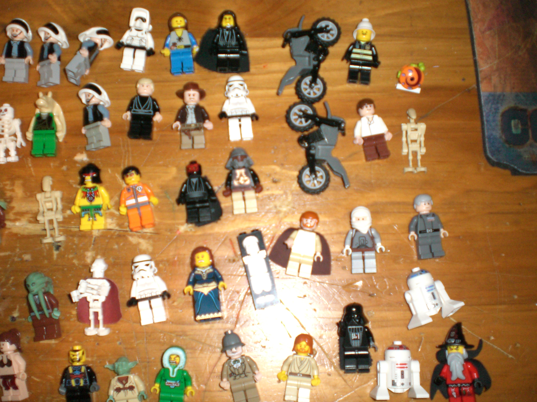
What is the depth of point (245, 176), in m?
0.370
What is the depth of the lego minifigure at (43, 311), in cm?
36.6
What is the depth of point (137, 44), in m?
0.384
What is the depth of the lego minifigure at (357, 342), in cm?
36.2
